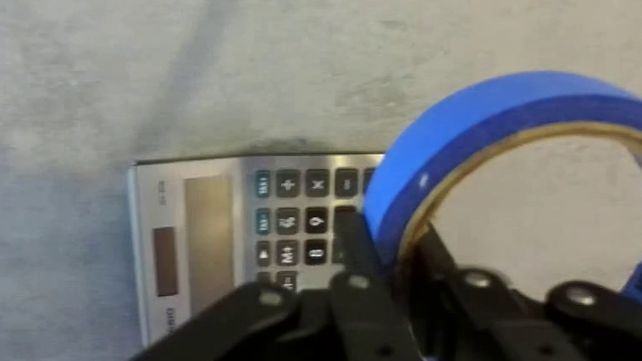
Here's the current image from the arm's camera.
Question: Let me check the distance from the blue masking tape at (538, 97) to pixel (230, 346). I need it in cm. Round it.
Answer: 8

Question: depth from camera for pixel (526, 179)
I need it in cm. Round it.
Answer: 32

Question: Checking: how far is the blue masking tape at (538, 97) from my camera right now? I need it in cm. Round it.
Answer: 14

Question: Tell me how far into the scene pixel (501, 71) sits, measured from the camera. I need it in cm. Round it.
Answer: 31

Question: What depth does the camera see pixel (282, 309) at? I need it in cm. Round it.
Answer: 12

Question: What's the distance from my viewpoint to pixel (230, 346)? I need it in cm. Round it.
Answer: 10

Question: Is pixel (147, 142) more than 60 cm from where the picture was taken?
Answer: nope

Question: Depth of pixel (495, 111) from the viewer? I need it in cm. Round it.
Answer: 14

